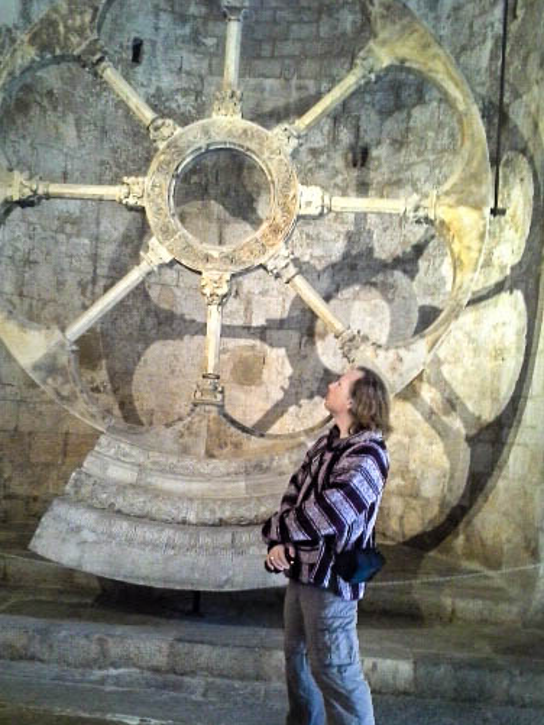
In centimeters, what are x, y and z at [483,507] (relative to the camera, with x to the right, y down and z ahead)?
(154, 105, 577)

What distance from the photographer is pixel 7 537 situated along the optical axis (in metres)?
5.60

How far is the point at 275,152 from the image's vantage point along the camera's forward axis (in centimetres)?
475

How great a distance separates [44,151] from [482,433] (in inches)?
173

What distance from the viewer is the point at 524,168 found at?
563 cm

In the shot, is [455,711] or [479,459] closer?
[455,711]

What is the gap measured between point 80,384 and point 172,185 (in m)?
1.31

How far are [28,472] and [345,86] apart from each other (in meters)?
4.06

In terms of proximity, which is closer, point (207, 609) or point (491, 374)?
point (207, 609)

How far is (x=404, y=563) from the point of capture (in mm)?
5609

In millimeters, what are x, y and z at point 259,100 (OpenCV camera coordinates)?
(-117, -2422, 7414)

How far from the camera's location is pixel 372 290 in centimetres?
703

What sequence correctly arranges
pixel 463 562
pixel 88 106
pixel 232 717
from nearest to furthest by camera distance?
pixel 232 717, pixel 463 562, pixel 88 106

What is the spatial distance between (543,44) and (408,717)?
4416mm

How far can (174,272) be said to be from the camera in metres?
7.25

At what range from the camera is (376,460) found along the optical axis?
2.61 m

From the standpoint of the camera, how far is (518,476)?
5.29 m

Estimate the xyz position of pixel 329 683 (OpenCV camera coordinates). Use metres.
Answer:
(0.19, 1.05, 2.54)

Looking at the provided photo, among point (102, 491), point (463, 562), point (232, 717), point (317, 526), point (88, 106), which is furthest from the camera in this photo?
point (88, 106)

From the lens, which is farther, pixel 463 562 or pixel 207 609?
pixel 463 562

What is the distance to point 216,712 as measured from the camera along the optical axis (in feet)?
11.2

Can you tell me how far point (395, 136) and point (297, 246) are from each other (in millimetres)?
1272

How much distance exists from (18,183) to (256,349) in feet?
9.86
